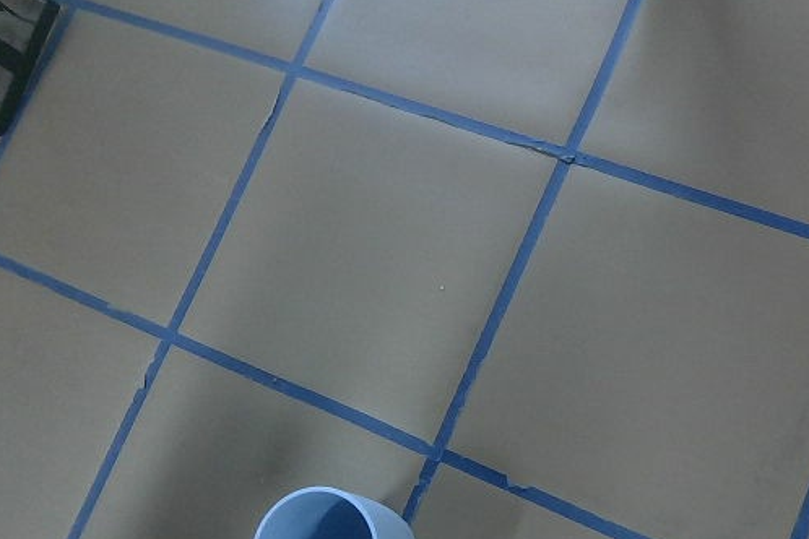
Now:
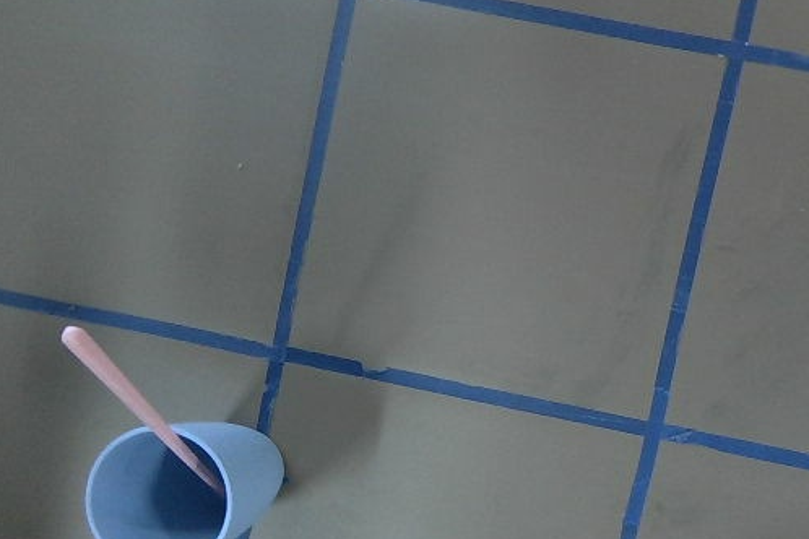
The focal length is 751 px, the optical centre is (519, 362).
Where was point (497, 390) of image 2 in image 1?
[628, 529]
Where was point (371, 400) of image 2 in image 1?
[508, 513]
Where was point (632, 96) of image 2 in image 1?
[799, 285]
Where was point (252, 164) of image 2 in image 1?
[452, 289]
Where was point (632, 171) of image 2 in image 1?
[790, 350]
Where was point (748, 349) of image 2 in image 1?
out of view
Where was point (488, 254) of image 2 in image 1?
[642, 400]
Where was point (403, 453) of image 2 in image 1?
out of view
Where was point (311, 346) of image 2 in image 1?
[465, 452]
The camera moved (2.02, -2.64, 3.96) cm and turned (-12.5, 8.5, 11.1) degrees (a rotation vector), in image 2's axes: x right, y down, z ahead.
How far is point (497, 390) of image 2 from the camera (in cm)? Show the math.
In image 1: (628, 529)
Lens distortion: small
Without the rotation = (628, 529) rotated by (12.5, -8.5, -11.1) degrees = (528, 350)
Shift in y = 350 - 390 = -40 px
Pixels from centre = 350 - 362 = -12 px
Depth = (focal length · move down - pixels from centre · move ahead) / shift = (751 · (-2.64) - (-12) · 3.96) / (-40) = (-1982.64 - (-47.52)) / (-40) = -1935.12 / (-40) = 48.4 cm
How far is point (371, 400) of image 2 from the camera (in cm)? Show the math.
In image 1: (508, 513)
Lens distortion: small
Without the rotation = (508, 513) rotated by (12.5, -8.5, -11.1) degrees = (411, 359)
Shift in y = 359 - 400 = -41 px
Pixels from centre = 359 - 362 = -3 px
Depth = (focal length · move down - pixels from centre · move ahead) / shift = (751 · (-2.64) - (-3) · 3.96) / (-41) = (-1982.64 - (-11.88)) / (-41) = -1970.76 / (-41) = 48.1 cm
